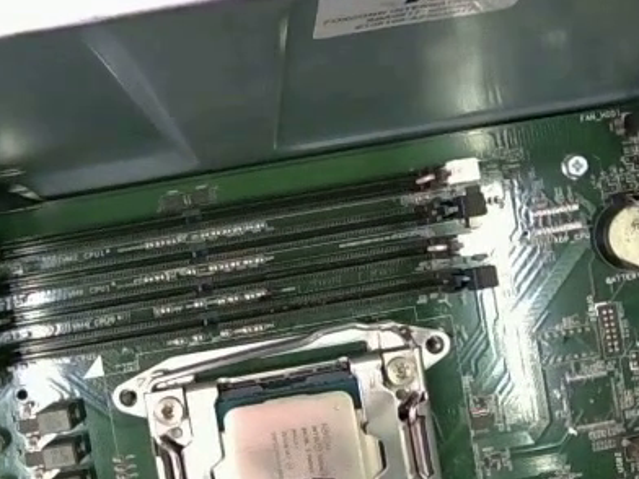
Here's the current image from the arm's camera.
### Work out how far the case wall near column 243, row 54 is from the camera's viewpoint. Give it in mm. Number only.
98

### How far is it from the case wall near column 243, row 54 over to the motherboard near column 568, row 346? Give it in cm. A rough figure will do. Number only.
15

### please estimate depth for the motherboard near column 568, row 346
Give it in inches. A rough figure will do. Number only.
8

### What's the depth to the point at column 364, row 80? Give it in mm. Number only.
129

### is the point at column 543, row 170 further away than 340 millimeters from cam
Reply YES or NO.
NO.

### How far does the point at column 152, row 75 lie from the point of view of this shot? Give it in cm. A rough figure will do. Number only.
10

